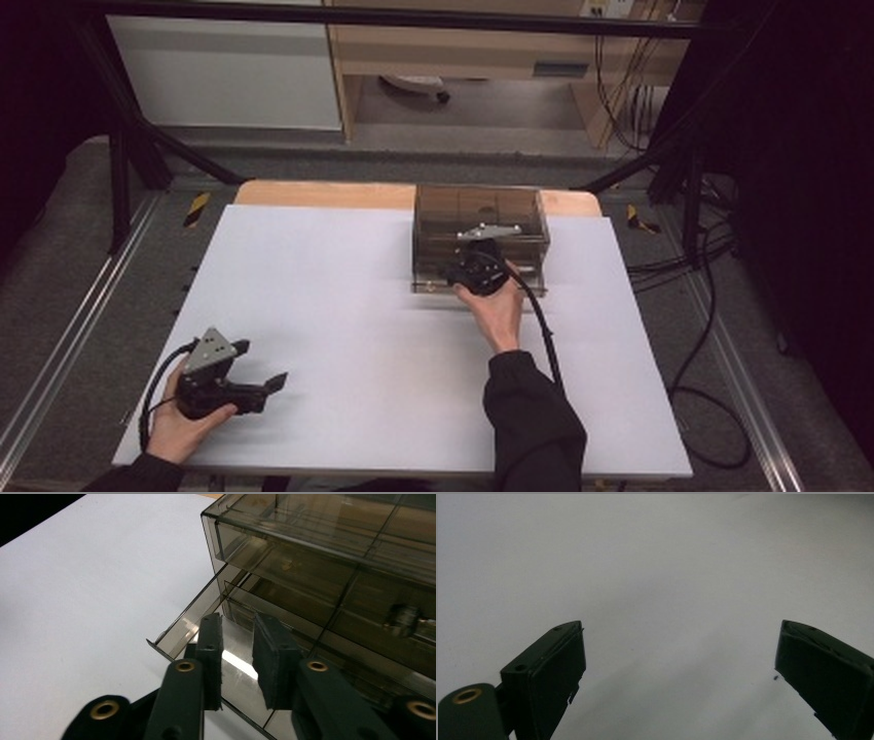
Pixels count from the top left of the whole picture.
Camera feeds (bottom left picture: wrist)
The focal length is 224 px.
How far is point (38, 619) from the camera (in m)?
0.25
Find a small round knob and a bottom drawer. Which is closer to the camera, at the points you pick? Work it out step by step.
Small round knob: at (403, 617), depth ≈ 8.3 cm
Bottom drawer: at (191, 621), depth ≈ 14.9 cm
Depths: 8.3 < 14.9
Closer to the camera: small round knob
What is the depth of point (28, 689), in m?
0.20
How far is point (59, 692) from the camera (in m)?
0.19
